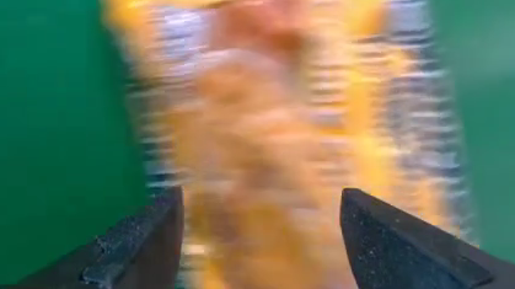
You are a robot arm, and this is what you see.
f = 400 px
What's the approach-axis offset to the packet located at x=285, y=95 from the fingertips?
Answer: 0.3 inches
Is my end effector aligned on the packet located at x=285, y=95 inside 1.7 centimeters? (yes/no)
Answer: No
